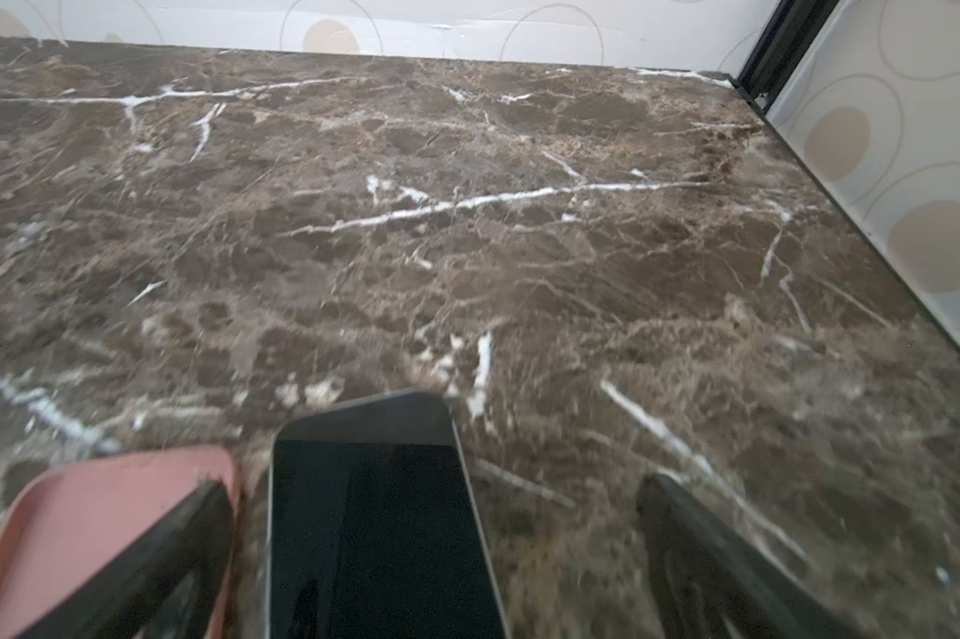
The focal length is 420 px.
Query: Depth to the phone seen at (380, 565), please. I need it in cm. Tell me briefly.
Result: Estimated at 13.8 cm.
Query: Sideways and up-down adjustment to point the claw at the phone seen at (380, 565)? I need it in cm. Answer in a sentence.
Result: It needs 1.9 cm to the left and 5.7 cm down.
